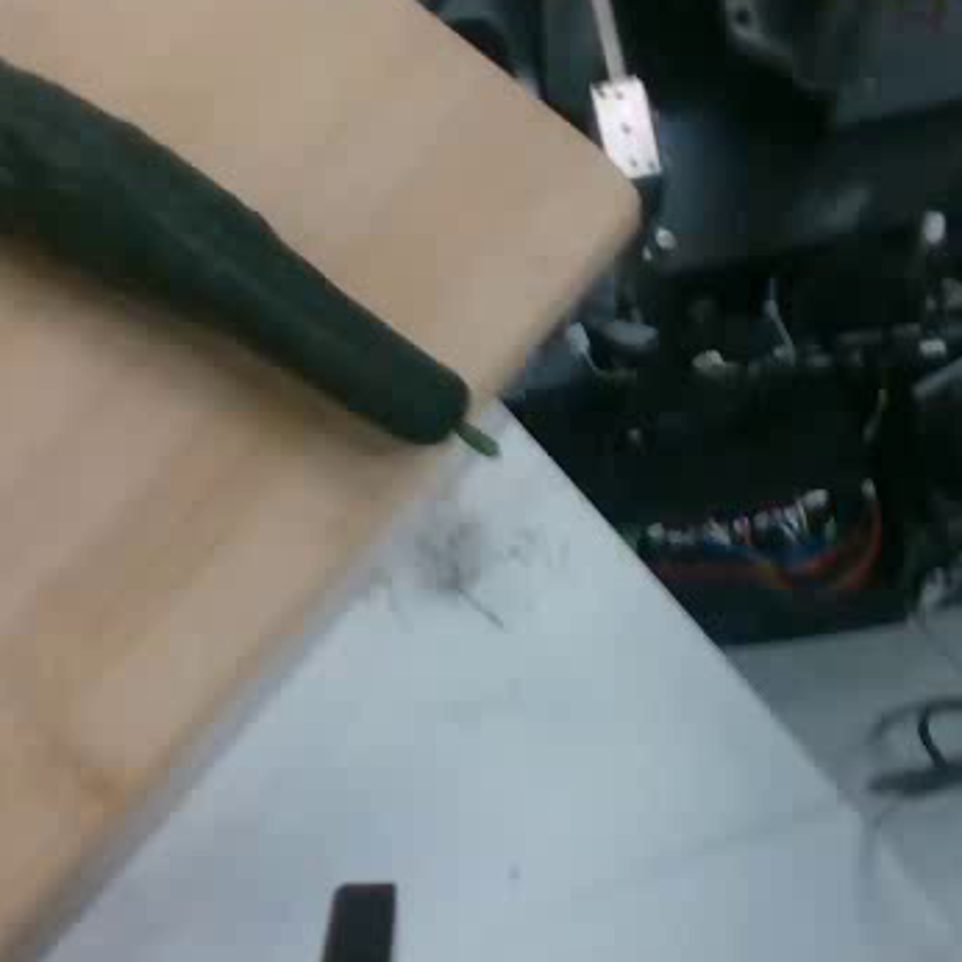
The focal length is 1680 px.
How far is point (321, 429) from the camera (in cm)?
38.3
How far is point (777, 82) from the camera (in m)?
0.706
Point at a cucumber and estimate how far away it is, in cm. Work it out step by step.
Pixel: (65, 162)
Edge pixels: (6, 235), (78, 97)
Span in the image = sqrt((78 - 6)^2 + (235 - 97)^2) = 156 px
Actual span ≈ 3.5 cm
Depth = focal length * actual span / span in the image = 1680 * 3.5 / 156 = 37.7 cm
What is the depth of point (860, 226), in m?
0.715
